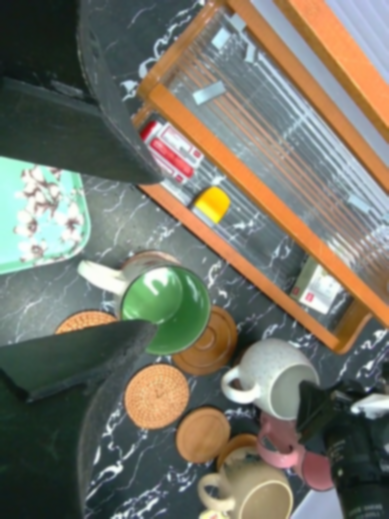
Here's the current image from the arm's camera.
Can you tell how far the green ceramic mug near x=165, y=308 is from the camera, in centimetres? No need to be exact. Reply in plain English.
Estimated at 45 cm.

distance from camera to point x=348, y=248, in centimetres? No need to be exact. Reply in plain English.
38 cm.

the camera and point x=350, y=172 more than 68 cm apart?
Nope.

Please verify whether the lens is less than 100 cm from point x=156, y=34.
Yep.

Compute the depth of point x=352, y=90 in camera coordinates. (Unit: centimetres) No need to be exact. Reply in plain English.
I'd estimate 20 cm.

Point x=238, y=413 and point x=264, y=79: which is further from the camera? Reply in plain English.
Point x=238, y=413, by depth.

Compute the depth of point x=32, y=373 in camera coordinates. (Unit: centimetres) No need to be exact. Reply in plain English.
The depth is 8 cm.

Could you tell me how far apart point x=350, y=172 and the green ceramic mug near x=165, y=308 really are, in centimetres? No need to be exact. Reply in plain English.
About 29 cm, straight-line.

